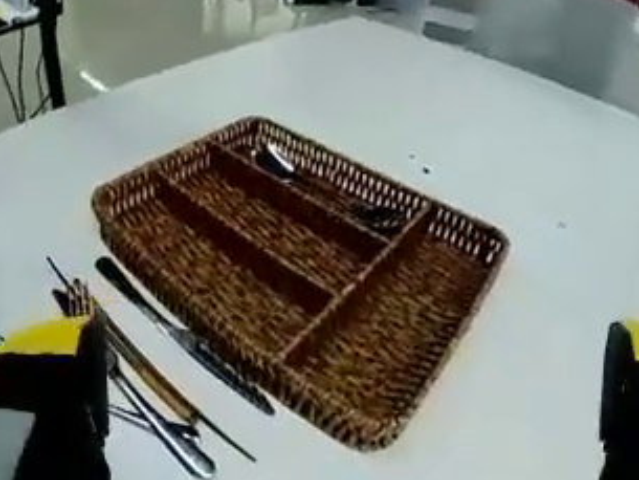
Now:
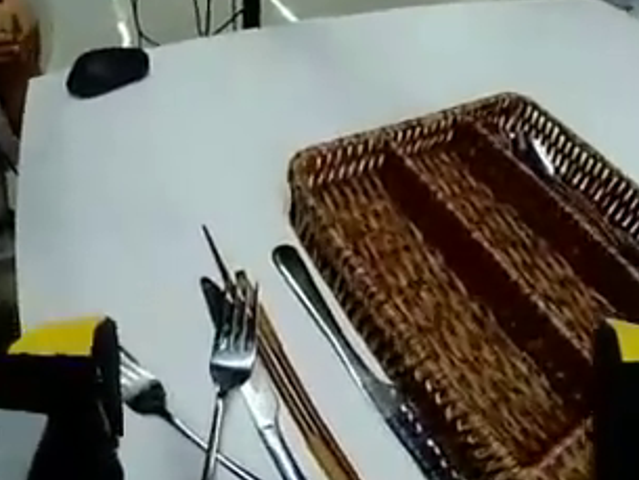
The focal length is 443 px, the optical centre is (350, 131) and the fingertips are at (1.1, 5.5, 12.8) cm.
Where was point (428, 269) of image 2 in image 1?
[201, 252]
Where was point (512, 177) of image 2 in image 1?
[255, 178]
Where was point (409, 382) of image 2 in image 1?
[200, 326]
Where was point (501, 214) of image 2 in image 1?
[252, 206]
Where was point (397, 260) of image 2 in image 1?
[178, 251]
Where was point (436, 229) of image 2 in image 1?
[202, 225]
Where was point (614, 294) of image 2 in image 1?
[349, 242]
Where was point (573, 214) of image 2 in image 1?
[302, 195]
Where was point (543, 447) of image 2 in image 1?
[308, 352]
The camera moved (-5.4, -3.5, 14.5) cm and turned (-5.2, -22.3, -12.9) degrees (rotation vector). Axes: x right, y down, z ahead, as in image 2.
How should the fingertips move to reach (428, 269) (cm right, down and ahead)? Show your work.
Match in image 1: (201, 252)
Lens distortion: noticeable, but triangulation still works here
Corrected for the turn = (201, 252) rotated by (5.2, 22.3, 12.9) degrees = (362, 189)
Disparity in y = 189 - 269 = -80 px
Pixels from centre = 189 - 131 = 58 px
Depth = (focal length * move down - pixels from centre * move ahead) / disparity = (443 * (-3.5) - 58 * 14.5) / (-80) = (-1550.5 - 841) / (-80) = -2391.5 / (-80) = 29.9 cm
Right of the camera ~ 5.5 cm
Down from the camera ~ 9.7 cm
Offset = (right, down, depth) - fingertips = (5.5, 9.7, 29.9) - (1.1, 5.5, 12.8) = (4.4, 4.2, 17.1) cm
If I closed now, would that point be between the fingertips? no
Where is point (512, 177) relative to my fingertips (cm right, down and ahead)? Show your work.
Match in image 1: (255, 178)
Lens distortion: too large to triangulate
Estimated depth ~ 34.7 cm
Right of the camera ~ 13.3 cm
Down from the camera ~ 3.8 cm
Offset = (right, down, depth) - fingertips = (13.3, 3.8, 34.7) - (1.1, 5.5, 12.8) = (12.2, -1.7, 21.9) cm
If I closed now, would that point be between the fingertips? no
